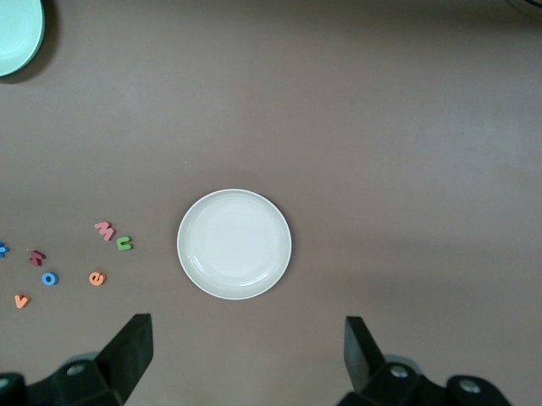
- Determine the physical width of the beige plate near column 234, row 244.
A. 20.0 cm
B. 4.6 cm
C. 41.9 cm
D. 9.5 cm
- A
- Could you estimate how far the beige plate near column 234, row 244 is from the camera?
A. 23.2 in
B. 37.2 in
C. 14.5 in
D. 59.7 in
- A
